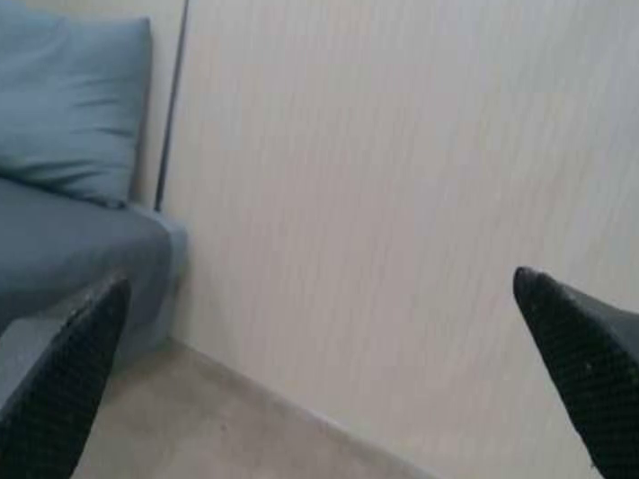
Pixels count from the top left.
Using depth, how far is pixel <79, 245> from pixel <423, 65> in cm? Leave out the unit. 80.5
Depth estimate for pixel <423, 65>, please. I need it in cm. Leave out the unit. 104.5
How far is pixel <284, 15> from where the picture was taken in cm? Leave out the unit. 112.6
